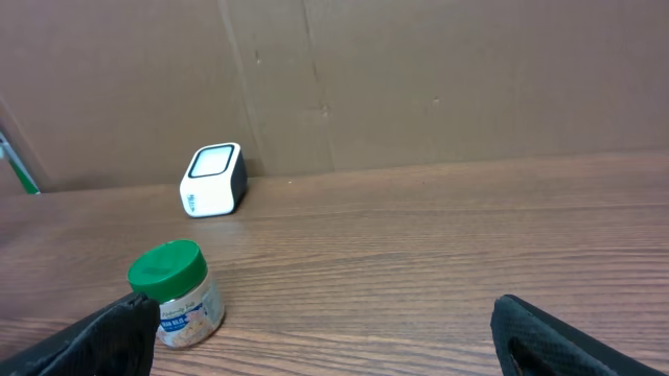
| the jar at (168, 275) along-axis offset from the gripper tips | 16.4cm |
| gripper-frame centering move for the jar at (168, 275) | left by 14.4cm, down by 12.2cm |
